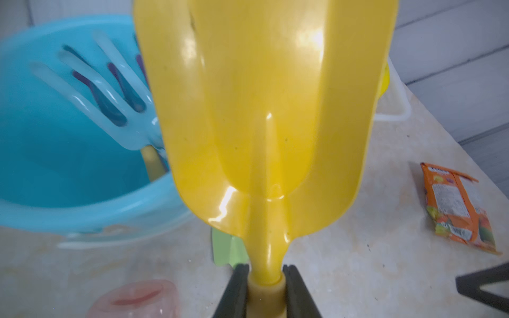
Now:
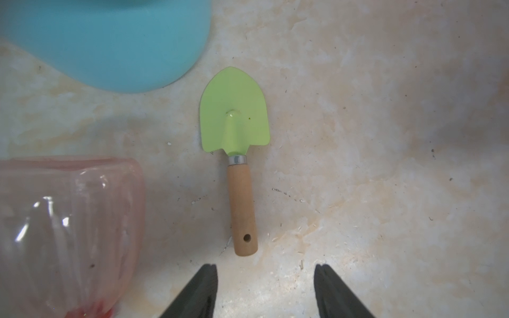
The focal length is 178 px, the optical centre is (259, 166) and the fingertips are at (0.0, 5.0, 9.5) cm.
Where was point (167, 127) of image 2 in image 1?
[188, 248]
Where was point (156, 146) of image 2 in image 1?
[180, 264]
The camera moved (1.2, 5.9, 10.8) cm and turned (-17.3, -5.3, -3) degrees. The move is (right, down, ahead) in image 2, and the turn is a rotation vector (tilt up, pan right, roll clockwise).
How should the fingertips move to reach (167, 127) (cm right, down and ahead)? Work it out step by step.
Same point in image 1: (188, 248)
Lens distortion: small, but non-square pixels can throw off triangulation
Estimated depth ≈ 18.0 cm
Right of the camera = (x - centre x) * depth / focal length = (167 - 259) * 18.0 / 178 = -9.3 cm
Down from the camera = (y - centre y) * depth / focal length = (127 - 166) * 18.0 / 178 = -3.9 cm
Offset = (right, down, depth) - fingertips = (-9.3, -3.9, 18.0) - (0.0, 5.0, 9.5) = (-9.3, -8.9, 8.5) cm
Between the fingers? no
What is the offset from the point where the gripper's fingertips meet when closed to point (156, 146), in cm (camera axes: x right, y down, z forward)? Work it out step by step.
Same point in image 1: (180, 264)
Lens distortion: small, but non-square pixels can throw off triangulation
Estimated depth ≈ 17.6 cm
Right of the camera = (x - centre x) * depth / focal length = (156 - 259) * 17.6 / 178 = -10.2 cm
Down from the camera = (y - centre y) * depth / focal length = (146 - 166) * 17.6 / 178 = -2.0 cm
Offset = (right, down, depth) - fingertips = (-10.2, -2.0, 17.6) - (0.0, 5.0, 9.5) = (-10.2, -7.0, 8.1) cm
Between the fingers? no
